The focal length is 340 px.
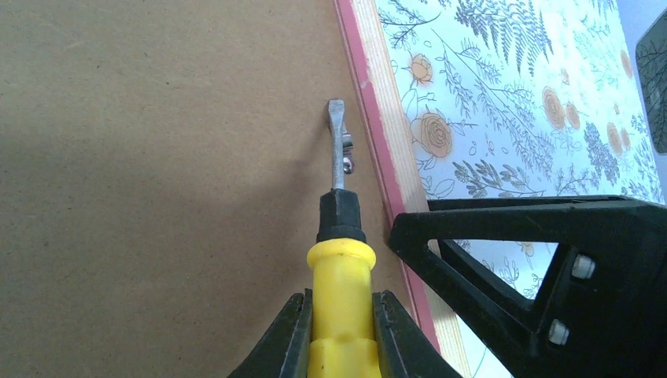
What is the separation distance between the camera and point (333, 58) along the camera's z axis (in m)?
0.15

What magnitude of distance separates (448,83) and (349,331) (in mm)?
183

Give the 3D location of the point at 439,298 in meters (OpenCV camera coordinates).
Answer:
(0.050, 0.053, 0.162)

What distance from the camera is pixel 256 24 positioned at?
0.13m

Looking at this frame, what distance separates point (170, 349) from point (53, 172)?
5.5 centimetres

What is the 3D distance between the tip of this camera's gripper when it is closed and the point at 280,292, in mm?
28

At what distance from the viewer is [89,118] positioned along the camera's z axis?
92mm

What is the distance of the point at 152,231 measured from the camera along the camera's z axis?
0.10m

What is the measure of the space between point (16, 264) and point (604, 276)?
0.485 feet

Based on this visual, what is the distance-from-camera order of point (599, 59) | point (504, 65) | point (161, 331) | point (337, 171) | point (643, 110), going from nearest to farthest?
point (161, 331) → point (337, 171) → point (504, 65) → point (599, 59) → point (643, 110)

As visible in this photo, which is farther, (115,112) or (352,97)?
(352,97)

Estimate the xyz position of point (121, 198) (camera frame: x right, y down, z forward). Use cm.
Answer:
(-5.9, 0.3, 9.3)

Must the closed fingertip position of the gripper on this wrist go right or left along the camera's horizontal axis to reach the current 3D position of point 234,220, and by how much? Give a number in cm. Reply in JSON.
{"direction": "left", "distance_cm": 3.4}

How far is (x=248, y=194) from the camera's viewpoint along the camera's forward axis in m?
0.11

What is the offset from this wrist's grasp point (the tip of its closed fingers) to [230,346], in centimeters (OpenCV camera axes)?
(-3.3, 1.3, 0.7)

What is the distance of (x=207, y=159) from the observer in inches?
4.26

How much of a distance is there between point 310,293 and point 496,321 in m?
0.07

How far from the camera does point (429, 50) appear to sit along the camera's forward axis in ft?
0.67

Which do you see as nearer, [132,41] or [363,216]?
[132,41]

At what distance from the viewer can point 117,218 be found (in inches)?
3.60

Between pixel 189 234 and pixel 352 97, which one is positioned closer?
pixel 189 234

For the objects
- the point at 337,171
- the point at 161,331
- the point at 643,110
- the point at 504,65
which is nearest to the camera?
the point at 161,331

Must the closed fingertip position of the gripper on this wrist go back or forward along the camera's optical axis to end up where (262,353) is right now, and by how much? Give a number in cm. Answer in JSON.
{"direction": "back", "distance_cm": 3.3}

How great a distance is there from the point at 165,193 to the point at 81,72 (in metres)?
0.04

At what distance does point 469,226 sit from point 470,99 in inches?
5.15

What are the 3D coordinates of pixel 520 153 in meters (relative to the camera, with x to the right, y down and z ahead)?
(0.134, -0.025, 0.246)

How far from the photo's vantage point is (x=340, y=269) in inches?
3.39
